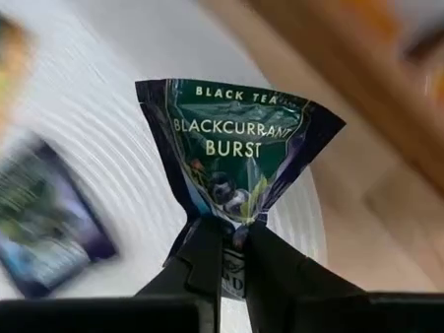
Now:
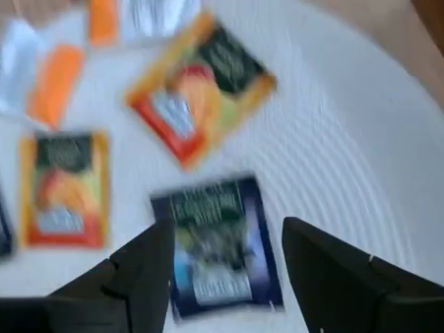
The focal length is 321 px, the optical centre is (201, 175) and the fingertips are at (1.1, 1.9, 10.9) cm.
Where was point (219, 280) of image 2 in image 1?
[51, 254]
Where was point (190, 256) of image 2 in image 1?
[18, 244]
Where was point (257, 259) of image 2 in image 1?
[82, 221]
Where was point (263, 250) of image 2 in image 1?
[84, 210]
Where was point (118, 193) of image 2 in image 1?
out of view
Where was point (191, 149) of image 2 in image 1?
out of view
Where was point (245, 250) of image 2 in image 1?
[67, 217]
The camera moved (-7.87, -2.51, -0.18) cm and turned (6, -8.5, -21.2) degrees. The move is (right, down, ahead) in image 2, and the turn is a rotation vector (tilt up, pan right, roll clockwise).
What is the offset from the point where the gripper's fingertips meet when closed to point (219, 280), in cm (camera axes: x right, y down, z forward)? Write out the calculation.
In image 1: (51, 254)
Lens distortion: small
Without the rotation = (51, 254) rotated by (-6, 8.5, 21.2) degrees = (79, 234)
Parallax in x = 79 - 219 = -140 px
Pixels from centre = 79 - 201 = -122 px
Depth = (focal length * move right - pixels from centre * move ahead) / parallax = (321 * (-7.87) - (-122) * (-0.18)) / (-140) = (-2526.27 - 21.96) / (-140) = -2548.23 / (-140) = 18.2 cm
Right of the camera = (x - centre x) * depth / focal length = (219 - 201) * 18.2 / 321 = 1.0 cm
Down from the camera = (y - centre y) * depth / focal length = (280 - 175) * 18.2 / 321 = 6.0 cm
From the fingertips = (right, down, depth) - fingertips = (1.0, 6.0, 18.2) - (1.1, 1.9, 10.9) = (-0.1, 4.1, 7.3) cm
Between the fingers? no
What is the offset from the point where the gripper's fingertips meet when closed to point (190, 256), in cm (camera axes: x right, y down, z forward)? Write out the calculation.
In image 1: (18, 244)
Lens distortion: small
Without the rotation = (18, 244) rotated by (-6, 8.5, 21.2) degrees = (56, 214)
Parallax in x = 56 - 190 = -134 px
Pixels from centre = 56 - 201 = -145 px
Depth = (focal length * move right - pixels from centre * move ahead) / parallax = (321 * (-7.87) - (-145) * (-0.18)) / (-134) = (-2526.27 - 26.1) / (-134) = -2552.37 / (-134) = 19.0 cm
Right of the camera = (x - centre x) * depth / focal length = (190 - 201) * 19.0 / 321 = -0.7 cm
Down from the camera = (y - centre y) * depth / focal length = (256 - 175) * 19.0 / 321 = 4.8 cm
From the fingertips = (right, down, depth) - fingertips = (-0.7, 4.8, 19.0) - (1.1, 1.9, 10.9) = (-1.8, 2.9, 8.1) cm
Between the fingers? no
